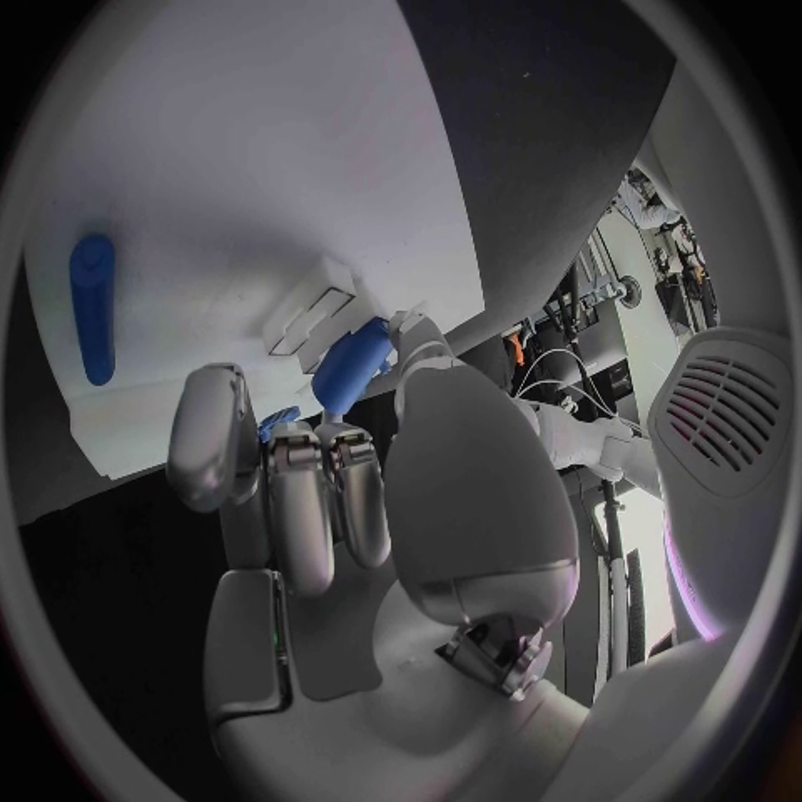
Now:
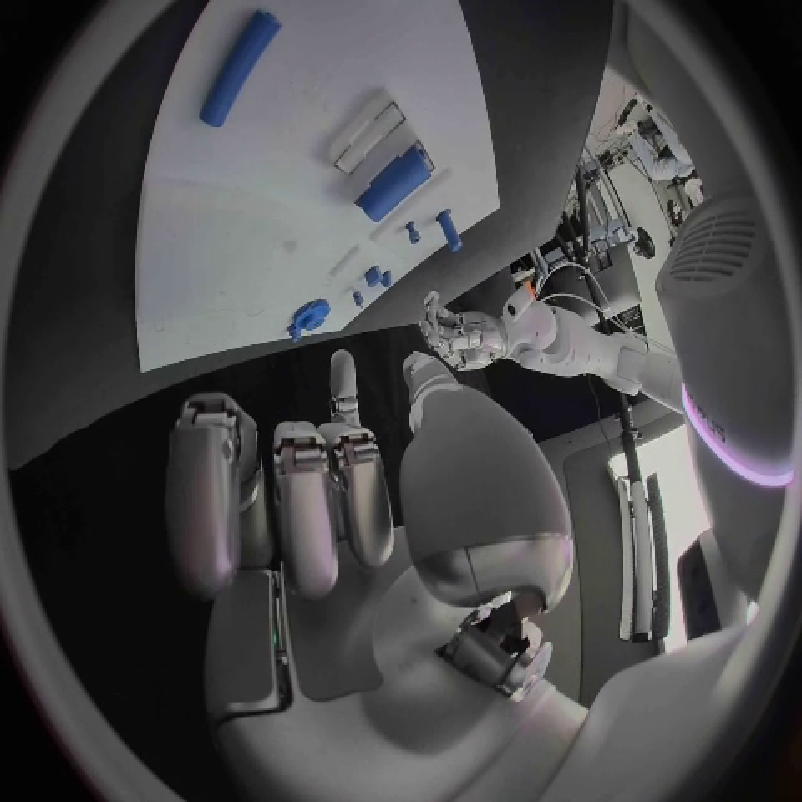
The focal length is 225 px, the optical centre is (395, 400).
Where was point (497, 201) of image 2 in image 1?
[481, 304]
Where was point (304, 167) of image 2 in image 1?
[239, 347]
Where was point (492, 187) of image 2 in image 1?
[477, 299]
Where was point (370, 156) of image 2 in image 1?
[314, 334]
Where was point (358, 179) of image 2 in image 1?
[304, 354]
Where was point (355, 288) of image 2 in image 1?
hidden
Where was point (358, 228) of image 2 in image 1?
hidden
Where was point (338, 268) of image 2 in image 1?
[303, 390]
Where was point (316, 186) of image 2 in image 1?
[259, 355]
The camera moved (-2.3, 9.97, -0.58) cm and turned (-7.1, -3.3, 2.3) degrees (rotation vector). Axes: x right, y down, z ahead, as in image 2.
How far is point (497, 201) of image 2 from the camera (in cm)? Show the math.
In image 1: (481, 304)
Lens distortion: too large to triangulate
Estimated depth ≈ 27.3 cm
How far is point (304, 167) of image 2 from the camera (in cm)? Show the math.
In image 1: (239, 347)
Lens distortion: too large to triangulate
Estimated depth ≈ 12.3 cm
